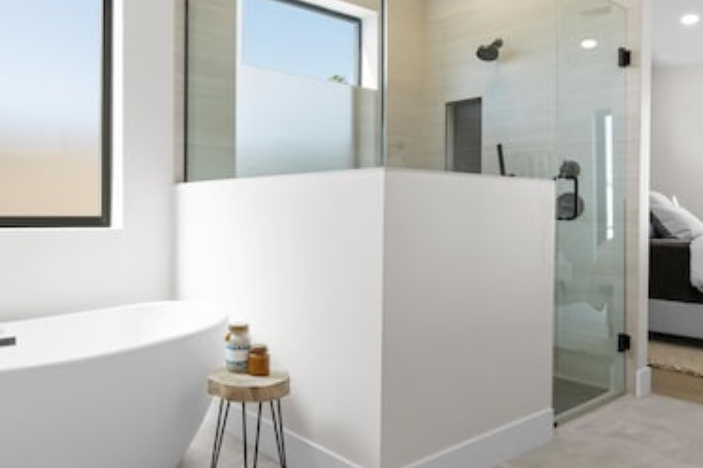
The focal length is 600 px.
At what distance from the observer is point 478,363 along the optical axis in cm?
240

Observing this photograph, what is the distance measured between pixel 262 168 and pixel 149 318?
0.85m

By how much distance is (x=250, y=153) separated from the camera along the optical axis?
8.31 ft

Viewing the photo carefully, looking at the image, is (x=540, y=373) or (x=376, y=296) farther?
(x=540, y=373)

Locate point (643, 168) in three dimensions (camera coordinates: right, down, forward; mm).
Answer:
(1489, -351, 3420)

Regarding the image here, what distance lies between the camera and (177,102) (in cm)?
293

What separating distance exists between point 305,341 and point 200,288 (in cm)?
76

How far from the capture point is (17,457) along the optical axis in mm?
1638

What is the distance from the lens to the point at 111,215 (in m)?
2.82

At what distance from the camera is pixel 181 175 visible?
9.71 ft

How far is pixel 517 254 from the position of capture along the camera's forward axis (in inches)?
102

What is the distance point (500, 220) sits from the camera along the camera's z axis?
248 centimetres

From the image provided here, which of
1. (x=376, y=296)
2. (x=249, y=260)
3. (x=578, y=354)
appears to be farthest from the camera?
(x=578, y=354)

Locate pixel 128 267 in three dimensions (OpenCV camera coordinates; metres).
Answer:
(-1.07, 0.16, 2.79)

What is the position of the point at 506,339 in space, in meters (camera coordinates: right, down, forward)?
(0.59, 0.41, 2.55)

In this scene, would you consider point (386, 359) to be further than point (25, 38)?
No

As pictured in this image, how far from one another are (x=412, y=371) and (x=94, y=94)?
1.96 m

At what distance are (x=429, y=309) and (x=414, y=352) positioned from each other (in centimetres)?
16

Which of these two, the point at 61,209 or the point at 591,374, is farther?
the point at 591,374

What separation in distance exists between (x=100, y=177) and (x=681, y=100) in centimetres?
646

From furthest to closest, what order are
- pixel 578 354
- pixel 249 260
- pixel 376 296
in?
pixel 578 354
pixel 249 260
pixel 376 296

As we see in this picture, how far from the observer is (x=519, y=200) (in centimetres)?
258

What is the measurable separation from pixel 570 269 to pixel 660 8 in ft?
10.8
